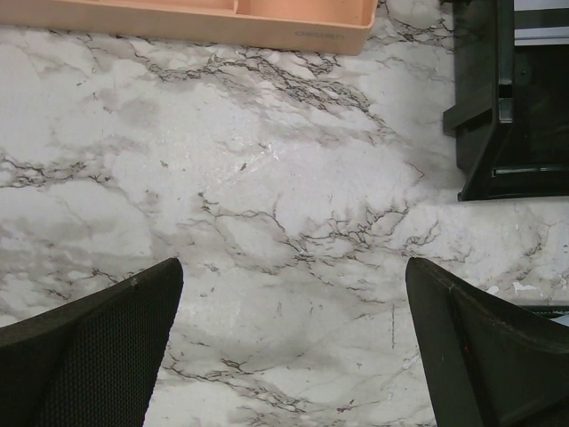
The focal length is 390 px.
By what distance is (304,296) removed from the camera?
10.84 inches

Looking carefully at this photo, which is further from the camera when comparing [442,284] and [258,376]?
[258,376]

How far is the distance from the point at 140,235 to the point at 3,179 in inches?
4.05

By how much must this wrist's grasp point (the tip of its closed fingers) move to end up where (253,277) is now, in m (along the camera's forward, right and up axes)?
(0.127, -0.025, -0.025)

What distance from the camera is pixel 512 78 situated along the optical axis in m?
0.190

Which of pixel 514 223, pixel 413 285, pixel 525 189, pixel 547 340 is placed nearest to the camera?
pixel 547 340

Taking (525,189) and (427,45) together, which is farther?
(427,45)

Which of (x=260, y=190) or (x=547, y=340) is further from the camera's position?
(x=260, y=190)

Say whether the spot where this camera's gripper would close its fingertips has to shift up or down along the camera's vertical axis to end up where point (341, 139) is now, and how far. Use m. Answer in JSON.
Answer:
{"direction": "up", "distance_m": 0.073}

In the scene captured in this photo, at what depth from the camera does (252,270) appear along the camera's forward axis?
276mm

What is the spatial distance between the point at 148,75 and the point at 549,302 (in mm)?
333

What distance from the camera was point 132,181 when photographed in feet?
0.913

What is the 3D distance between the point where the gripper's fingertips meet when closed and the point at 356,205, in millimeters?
135

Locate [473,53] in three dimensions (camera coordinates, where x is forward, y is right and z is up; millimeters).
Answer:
(229, 116, 98)

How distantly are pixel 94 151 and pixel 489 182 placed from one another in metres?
0.264

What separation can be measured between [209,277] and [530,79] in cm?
27.0

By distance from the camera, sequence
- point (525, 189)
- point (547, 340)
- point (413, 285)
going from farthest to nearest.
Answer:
1. point (525, 189)
2. point (413, 285)
3. point (547, 340)

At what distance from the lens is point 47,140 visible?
28.0cm

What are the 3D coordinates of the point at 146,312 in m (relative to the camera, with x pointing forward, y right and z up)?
(0.119, -0.041, -0.030)

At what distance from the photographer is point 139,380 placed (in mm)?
113

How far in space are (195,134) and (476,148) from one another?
18.7 cm

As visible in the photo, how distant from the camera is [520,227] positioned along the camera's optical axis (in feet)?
0.879

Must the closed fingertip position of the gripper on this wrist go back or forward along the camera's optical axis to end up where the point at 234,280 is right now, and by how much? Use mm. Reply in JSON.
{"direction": "forward", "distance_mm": 128}

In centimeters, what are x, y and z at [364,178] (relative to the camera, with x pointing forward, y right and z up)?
(27.2, 5.8, 2.5)

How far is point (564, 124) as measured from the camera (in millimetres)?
262

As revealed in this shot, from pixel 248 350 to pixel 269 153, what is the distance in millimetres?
142

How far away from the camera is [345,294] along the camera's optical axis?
27.4 centimetres
